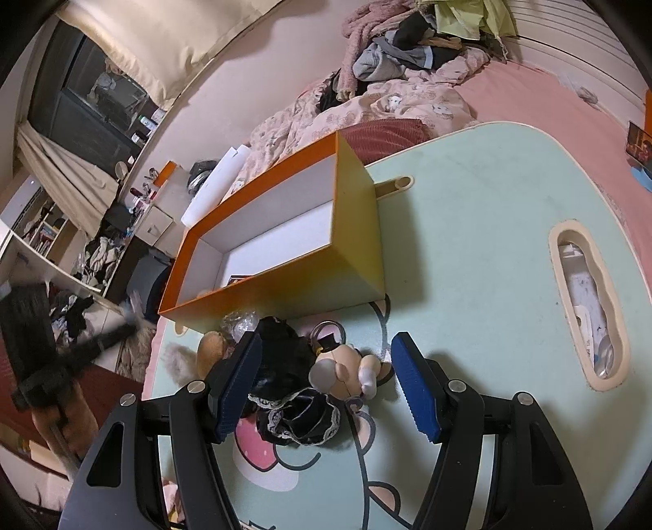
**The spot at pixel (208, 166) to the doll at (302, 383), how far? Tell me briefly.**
Looks like 1.57 m.

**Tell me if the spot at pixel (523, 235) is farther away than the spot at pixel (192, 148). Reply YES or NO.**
NO.

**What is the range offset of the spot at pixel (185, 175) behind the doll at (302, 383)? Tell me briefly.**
1.23 m behind.

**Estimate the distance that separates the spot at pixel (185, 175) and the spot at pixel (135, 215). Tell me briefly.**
About 0.61 m, straight-line.

